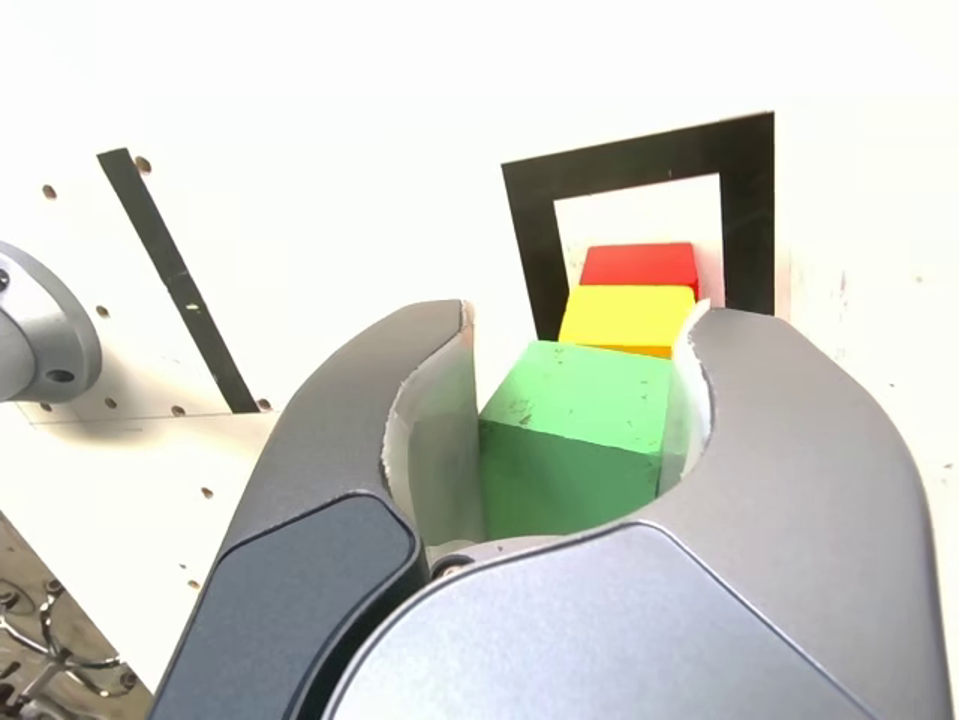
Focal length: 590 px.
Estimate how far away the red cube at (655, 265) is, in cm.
21.9
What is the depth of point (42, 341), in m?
0.32
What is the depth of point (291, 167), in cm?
25.2
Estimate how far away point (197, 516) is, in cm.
40.7
